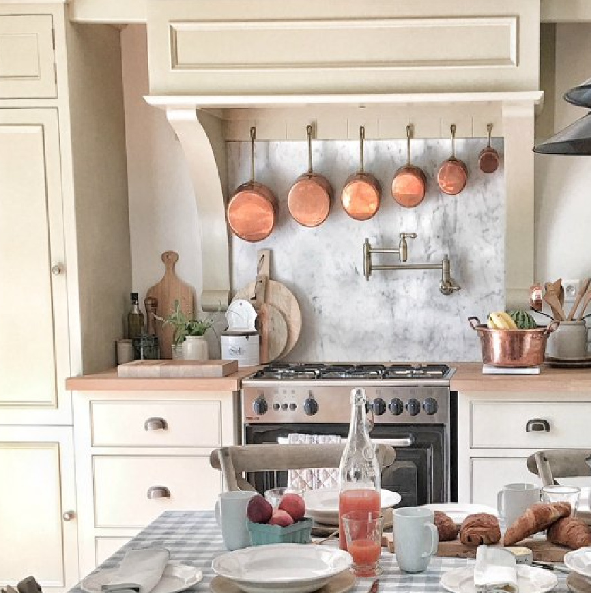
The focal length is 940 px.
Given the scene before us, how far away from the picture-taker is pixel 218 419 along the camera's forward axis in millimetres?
3276

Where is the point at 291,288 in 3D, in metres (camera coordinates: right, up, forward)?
(-0.02, 0.03, 3.88)

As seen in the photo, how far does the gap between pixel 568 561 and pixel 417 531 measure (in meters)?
0.26

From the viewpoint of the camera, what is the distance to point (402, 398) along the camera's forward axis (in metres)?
3.20

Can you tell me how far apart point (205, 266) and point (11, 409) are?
3.16 ft

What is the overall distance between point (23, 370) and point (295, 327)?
1081 mm

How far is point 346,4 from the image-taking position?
10.7 ft

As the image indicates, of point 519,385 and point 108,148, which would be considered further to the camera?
point 108,148

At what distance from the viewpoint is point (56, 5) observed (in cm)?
333

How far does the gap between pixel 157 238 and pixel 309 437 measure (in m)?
1.20

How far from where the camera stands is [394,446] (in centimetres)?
320

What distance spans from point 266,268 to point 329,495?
5.95 feet

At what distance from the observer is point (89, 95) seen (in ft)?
11.6

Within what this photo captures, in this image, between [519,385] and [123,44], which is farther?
[123,44]

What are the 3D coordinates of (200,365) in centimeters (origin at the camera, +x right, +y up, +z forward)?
(-34, -24, 332)

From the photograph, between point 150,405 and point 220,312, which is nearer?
point 150,405

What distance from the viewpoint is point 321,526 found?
2.00m

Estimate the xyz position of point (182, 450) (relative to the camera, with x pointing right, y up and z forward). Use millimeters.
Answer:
(-394, -536, 3283)

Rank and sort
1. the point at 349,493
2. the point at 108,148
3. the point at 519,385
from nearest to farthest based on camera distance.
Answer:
1. the point at 349,493
2. the point at 519,385
3. the point at 108,148

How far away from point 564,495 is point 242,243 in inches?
87.0

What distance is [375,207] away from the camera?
371 cm

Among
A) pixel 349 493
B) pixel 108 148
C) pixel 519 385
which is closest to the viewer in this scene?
pixel 349 493

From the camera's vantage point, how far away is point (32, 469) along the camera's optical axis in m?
3.41
